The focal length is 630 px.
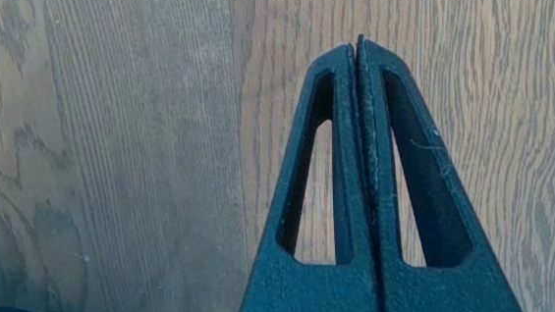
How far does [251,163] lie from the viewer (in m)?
0.477

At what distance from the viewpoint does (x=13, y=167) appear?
19.42 inches

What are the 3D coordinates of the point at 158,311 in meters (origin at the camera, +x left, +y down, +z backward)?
(0.101, 0.129, -0.548)

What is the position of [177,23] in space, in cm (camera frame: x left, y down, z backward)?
(7.0, -9.2, -42.9)

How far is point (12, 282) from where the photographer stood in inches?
21.46

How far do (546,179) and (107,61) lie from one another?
33.3 cm

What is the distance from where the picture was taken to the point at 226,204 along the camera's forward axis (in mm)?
494

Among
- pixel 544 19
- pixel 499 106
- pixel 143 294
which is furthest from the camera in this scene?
pixel 143 294

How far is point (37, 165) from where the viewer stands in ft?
1.610

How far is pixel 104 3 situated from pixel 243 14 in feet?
0.313

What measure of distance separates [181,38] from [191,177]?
109mm

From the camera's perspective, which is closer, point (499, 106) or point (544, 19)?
point (544, 19)

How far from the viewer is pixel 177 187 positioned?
1.609 feet

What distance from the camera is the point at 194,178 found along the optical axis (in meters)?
0.485

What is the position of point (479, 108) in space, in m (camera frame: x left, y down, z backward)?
(-0.143, -0.034, -0.443)

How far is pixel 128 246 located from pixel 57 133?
0.108m

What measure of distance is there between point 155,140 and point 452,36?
22.7 centimetres

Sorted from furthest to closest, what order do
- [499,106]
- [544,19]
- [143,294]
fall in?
[143,294]
[499,106]
[544,19]

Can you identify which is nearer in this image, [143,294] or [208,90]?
[208,90]

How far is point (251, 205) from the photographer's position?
0.495m

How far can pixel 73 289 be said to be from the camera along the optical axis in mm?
544

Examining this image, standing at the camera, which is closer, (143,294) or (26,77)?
(26,77)

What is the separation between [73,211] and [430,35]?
1.002 feet
